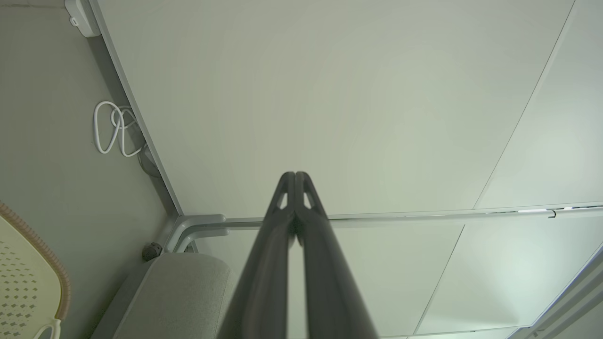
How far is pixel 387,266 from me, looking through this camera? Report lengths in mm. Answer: 1060 mm
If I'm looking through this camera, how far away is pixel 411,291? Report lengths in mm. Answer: 1185 mm
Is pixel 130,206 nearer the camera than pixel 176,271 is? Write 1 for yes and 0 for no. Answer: 0
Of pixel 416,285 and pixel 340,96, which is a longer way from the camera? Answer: pixel 416,285
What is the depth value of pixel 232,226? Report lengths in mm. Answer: 939 mm
